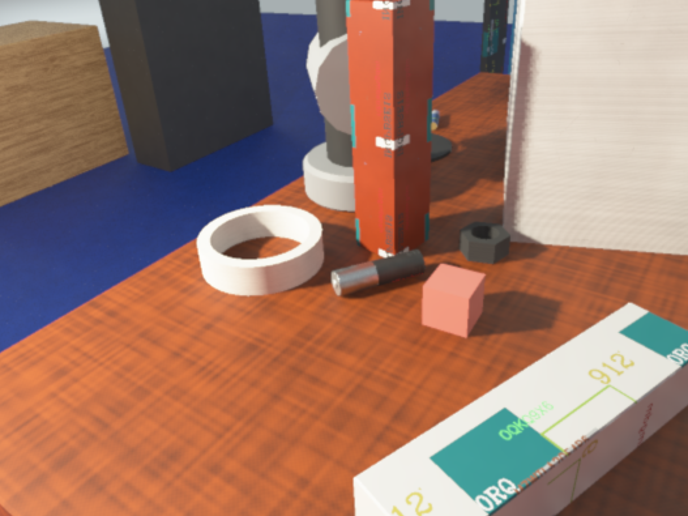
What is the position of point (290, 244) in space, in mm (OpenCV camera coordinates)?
(-44, -11, 473)

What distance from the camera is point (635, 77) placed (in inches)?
14.93

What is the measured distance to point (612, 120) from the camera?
39.6 centimetres

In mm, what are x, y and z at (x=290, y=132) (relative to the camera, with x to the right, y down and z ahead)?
(-260, -607, 2792)

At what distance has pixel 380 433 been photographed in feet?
0.999

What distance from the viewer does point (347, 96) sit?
1.523 ft

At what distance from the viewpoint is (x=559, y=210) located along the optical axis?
17.26 inches

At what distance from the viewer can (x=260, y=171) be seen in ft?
7.867

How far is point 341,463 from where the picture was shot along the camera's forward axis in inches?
11.40

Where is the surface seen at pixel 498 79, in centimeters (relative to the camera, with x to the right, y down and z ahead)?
(22.5, -26.3, 85.7)

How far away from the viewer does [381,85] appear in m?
0.380

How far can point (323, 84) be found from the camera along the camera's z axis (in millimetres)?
457
